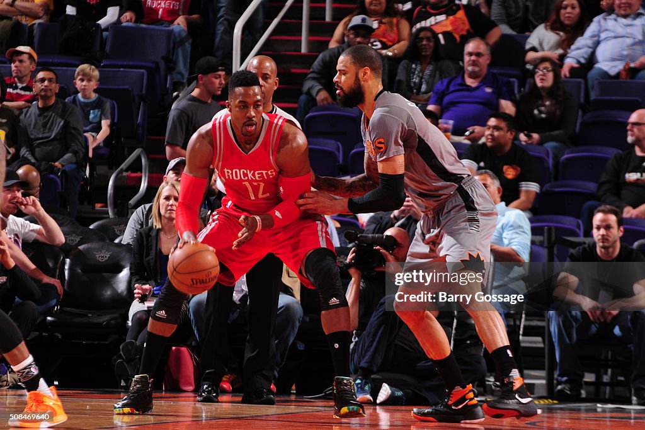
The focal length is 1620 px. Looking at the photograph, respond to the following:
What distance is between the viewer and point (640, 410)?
10203mm

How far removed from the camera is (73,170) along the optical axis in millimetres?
15352

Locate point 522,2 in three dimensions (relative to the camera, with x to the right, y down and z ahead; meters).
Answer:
(2.50, -2.66, 20.23)

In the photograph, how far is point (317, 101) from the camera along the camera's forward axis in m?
17.4

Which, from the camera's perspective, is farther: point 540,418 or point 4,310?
point 4,310

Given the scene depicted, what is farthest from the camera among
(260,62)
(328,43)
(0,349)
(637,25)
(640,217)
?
(328,43)

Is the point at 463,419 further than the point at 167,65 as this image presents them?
No

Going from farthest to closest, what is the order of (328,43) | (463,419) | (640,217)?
(328,43) → (640,217) → (463,419)

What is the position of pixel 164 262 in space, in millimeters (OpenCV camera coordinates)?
(-1180, 353, 12094)

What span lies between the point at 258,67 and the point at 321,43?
11054 mm

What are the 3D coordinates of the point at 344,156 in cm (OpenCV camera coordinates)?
(22, -59, 1628)

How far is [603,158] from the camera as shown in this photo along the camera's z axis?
1484 cm

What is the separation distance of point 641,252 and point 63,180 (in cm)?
582

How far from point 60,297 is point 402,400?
3.27 metres

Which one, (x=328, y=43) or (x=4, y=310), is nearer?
(x=4, y=310)

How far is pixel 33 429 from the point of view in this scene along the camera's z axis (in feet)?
20.2

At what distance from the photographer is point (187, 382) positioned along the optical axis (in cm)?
1155

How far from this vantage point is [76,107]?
16.2 m

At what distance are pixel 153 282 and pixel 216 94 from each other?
305 cm

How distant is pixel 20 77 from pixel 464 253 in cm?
1090

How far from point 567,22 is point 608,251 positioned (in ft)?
24.2

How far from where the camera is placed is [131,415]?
7445 millimetres

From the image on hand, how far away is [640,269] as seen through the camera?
37.3 feet
